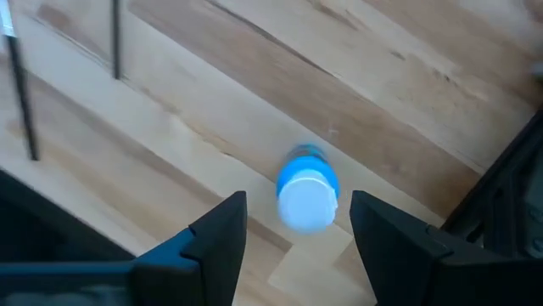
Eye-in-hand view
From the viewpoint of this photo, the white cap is 123 millimeters away.
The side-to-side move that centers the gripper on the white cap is 3 millimeters to the right.
